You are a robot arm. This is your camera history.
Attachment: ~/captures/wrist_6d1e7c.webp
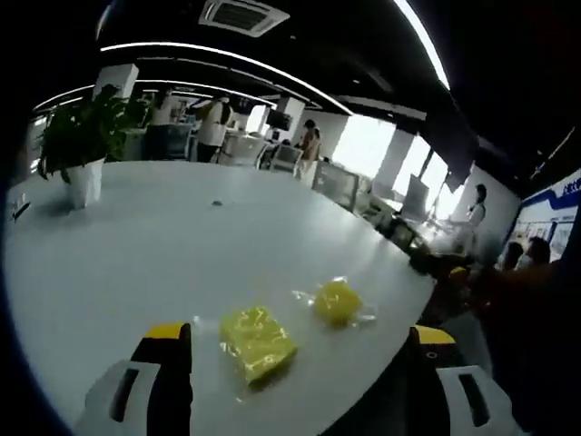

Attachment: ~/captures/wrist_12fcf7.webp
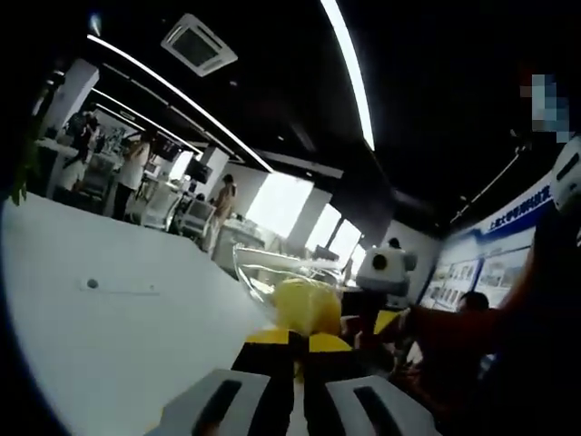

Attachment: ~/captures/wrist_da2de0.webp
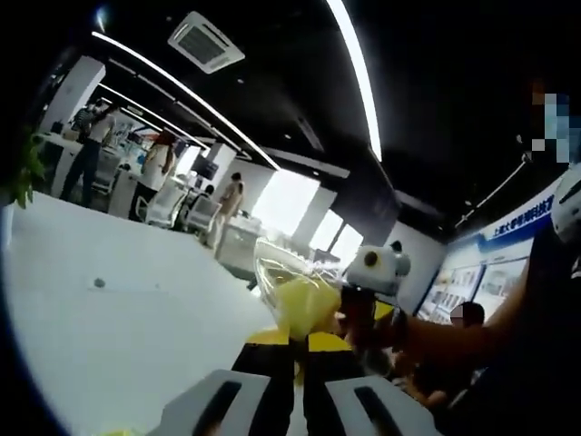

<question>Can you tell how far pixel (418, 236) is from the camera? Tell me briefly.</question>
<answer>Roughly 110.9 in.</answer>
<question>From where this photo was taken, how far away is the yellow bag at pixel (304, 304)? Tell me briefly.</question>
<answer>About 4.3 in.</answer>
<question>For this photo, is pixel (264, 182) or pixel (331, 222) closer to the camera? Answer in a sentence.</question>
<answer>Pixel (331, 222) is the nearer one.</answer>
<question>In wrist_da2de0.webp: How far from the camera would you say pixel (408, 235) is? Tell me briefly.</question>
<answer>Estimated at 113.7 in.</answer>
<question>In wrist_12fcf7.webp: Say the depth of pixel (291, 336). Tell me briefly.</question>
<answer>Depth: 3.7 in.</answer>
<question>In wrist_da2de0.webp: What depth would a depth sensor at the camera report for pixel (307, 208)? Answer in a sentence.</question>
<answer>It's about 158.3 in away.</answer>
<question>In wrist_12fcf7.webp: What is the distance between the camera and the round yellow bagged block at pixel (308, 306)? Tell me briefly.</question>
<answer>Maybe 4.3 in.</answer>
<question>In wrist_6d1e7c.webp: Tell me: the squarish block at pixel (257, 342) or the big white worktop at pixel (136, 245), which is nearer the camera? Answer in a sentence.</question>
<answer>The squarish block is closest.</answer>
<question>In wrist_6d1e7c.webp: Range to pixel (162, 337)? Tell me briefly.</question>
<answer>Roughly 2.8 in from the viewpoint.</answer>
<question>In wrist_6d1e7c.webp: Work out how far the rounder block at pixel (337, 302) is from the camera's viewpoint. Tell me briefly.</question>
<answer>Approximately 12.5 in.</answer>
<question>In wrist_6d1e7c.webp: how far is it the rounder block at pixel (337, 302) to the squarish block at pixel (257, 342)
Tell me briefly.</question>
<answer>~6.5 in</answer>
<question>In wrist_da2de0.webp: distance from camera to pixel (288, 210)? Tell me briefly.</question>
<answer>About 164.0 in from the camera.</answer>
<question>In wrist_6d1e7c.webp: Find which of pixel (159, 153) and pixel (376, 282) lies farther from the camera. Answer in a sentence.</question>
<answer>Pixel (159, 153) sits farther back.</answer>
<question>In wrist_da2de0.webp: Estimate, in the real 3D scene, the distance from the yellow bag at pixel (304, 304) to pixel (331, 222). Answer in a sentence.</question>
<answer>The distance is about 146.2 in.</answer>
